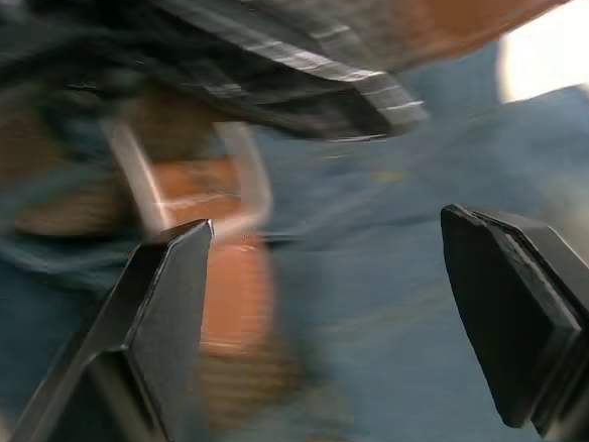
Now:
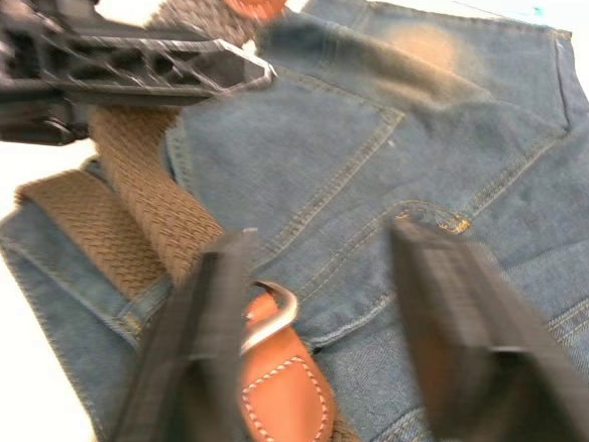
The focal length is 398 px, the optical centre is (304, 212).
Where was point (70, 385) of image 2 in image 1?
out of view
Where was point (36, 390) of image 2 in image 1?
out of view
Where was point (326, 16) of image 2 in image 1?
out of view
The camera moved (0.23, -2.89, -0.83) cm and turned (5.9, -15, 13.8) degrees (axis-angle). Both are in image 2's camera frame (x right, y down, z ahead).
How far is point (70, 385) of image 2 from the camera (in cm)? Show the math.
Match in image 1: out of view, so can't triangulate
Estimated depth ≈ 20.5 cm
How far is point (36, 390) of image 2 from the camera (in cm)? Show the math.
Match in image 1: out of view, so can't triangulate
Estimated depth ≈ 20.5 cm
